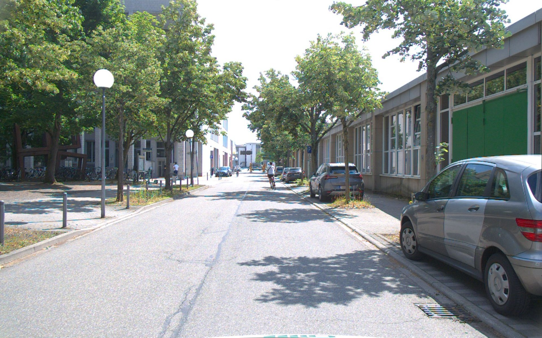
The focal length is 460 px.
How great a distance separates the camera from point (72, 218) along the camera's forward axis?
12.9 m

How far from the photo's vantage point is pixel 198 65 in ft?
93.5

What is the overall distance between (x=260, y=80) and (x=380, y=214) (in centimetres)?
1561

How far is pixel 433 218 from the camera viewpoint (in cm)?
670

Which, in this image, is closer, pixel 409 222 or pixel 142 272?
pixel 142 272

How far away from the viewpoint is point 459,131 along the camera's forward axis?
617 inches

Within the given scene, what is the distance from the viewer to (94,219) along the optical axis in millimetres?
12894

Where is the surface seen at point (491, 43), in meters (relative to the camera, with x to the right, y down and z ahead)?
(4.15, -2.26, 8.76)

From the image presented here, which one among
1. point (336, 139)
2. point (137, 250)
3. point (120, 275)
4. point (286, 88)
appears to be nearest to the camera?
point (120, 275)

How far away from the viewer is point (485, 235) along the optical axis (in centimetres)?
518

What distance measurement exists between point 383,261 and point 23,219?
31.7 feet

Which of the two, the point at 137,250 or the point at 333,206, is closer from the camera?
the point at 137,250

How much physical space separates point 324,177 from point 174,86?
10.3 meters

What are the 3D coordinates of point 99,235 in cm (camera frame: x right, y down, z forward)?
(-397, 148, 1028)

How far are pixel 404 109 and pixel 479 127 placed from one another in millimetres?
7333

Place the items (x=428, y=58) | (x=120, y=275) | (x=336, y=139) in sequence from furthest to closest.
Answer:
(x=336, y=139), (x=428, y=58), (x=120, y=275)

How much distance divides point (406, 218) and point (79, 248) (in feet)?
19.7

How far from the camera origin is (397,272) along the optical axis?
6.81 meters

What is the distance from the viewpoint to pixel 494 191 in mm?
5113

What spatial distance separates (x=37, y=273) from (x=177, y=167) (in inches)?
1716

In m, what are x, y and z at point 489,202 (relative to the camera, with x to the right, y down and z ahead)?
(2.42, 0.40, 5.15)

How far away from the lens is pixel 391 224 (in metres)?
12.1

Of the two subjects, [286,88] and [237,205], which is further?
[286,88]
